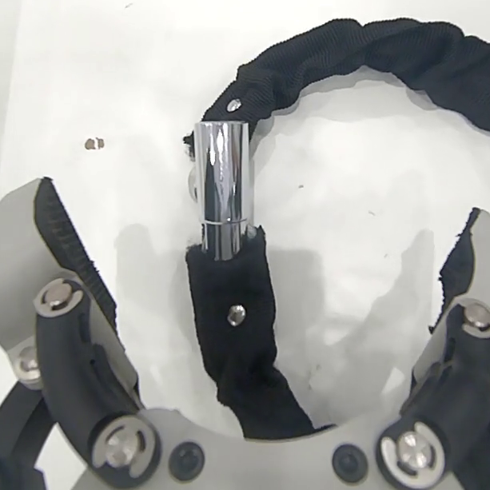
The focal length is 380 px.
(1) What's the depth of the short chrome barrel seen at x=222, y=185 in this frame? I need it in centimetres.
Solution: 12.9 cm
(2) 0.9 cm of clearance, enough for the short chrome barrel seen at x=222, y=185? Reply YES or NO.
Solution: NO
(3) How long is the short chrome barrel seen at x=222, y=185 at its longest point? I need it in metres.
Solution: 0.047 m
